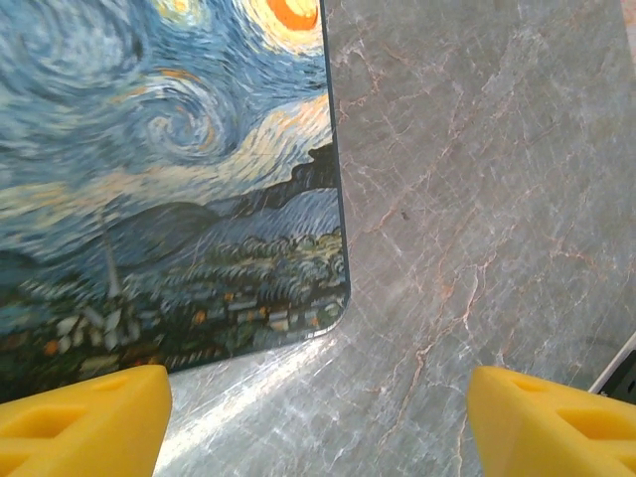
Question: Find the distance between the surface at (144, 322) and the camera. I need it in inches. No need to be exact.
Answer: 4

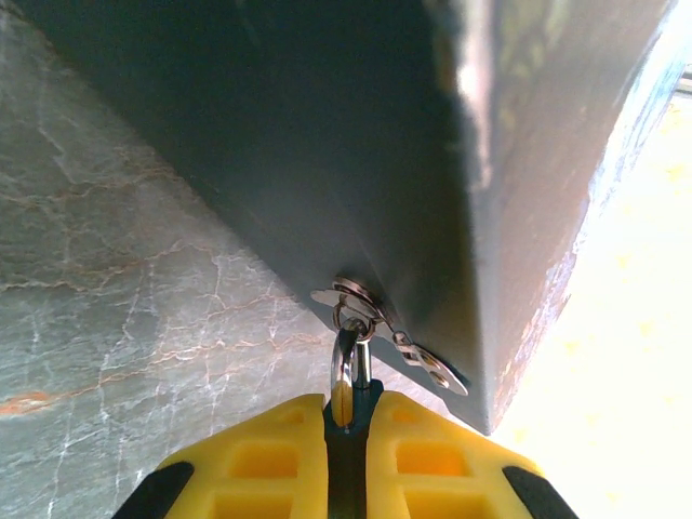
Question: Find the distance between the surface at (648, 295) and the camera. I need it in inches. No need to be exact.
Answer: 22

